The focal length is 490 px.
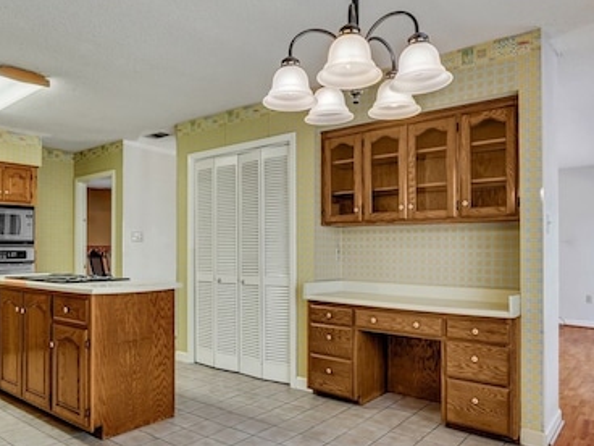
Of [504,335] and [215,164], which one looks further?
[215,164]

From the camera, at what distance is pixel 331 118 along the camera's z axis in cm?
254

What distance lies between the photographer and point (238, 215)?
4591 mm

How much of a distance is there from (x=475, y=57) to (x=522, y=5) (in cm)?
58

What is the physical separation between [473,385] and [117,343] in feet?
7.45

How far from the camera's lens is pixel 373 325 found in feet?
11.6

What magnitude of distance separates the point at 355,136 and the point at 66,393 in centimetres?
279

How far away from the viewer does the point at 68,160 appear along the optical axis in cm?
659

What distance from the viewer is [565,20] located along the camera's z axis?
296 centimetres

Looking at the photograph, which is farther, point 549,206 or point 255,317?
point 255,317

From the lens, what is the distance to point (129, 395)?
3046mm

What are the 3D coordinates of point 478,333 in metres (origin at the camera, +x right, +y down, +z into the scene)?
(1.13, 0.70, 3.07)

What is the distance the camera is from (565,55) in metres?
3.51

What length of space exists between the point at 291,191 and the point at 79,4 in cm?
215

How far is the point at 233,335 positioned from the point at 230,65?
2.45 meters

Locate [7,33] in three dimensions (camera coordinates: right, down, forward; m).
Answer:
(-1.80, -1.17, 2.98)

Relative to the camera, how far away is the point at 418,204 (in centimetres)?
364

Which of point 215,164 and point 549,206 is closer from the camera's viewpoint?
point 549,206

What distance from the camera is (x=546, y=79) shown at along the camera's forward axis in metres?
3.16

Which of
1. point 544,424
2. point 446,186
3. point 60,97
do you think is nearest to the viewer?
point 544,424

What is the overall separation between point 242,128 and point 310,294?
173 cm

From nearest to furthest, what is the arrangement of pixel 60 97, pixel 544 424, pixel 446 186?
pixel 544 424, pixel 446 186, pixel 60 97

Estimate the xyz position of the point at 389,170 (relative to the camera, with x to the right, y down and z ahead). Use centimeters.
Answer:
(72, -40, 388)
